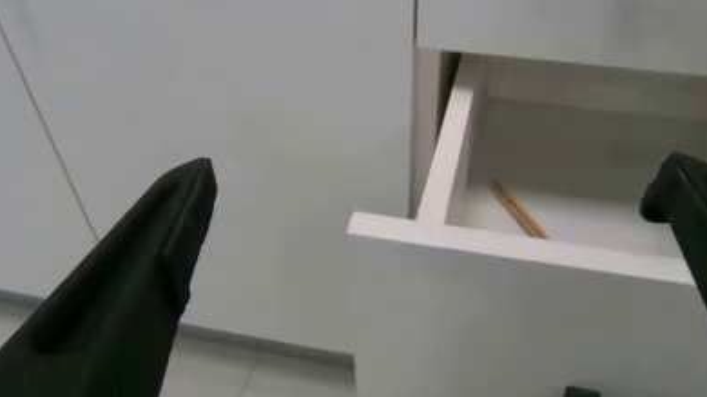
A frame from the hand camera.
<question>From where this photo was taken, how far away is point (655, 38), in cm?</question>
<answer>41.5 centimetres</answer>
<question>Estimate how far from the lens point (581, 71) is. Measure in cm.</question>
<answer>65.3 centimetres</answer>
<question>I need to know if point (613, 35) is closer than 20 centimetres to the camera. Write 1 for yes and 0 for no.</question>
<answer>0</answer>
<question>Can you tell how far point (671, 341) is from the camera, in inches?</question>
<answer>11.7 inches</answer>
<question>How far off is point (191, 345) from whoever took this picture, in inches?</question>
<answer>33.9 inches</answer>
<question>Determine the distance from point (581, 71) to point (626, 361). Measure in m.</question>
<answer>0.422 metres</answer>
